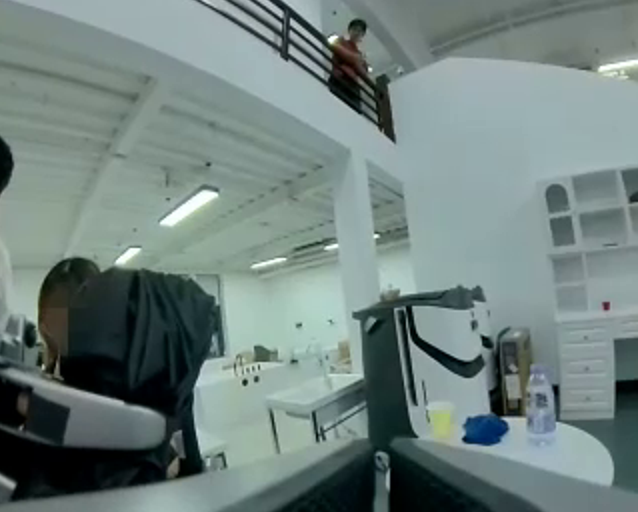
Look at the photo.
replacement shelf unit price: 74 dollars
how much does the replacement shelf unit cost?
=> 74 dollars
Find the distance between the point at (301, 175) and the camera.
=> Close to 11.6 feet.
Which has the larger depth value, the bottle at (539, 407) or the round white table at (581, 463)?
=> The bottle sits farther back.
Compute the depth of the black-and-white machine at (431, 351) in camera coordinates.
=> 4.8 feet or so.
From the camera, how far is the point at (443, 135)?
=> Its depth is about 9.6 feet.
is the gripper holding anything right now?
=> no, it doesn't look like it's holding anything.
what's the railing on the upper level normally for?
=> it keeps people from falling off the edge.
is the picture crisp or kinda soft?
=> kinda soft and blurry
